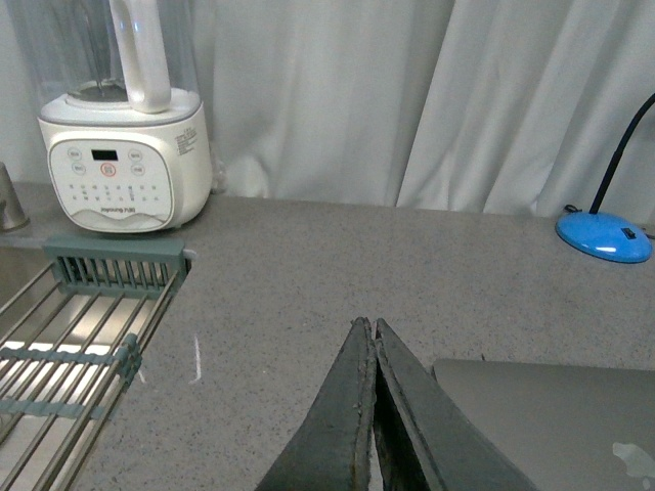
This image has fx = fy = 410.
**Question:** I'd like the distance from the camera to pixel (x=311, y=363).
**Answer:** 16.5 in

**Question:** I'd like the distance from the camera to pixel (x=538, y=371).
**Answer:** 16.4 in

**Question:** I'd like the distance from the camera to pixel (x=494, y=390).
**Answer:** 15.4 in

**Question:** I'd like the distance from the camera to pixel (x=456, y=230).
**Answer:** 26.9 in

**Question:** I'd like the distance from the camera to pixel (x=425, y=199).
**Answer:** 29.1 in

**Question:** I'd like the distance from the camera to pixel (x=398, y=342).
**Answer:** 3.4 in

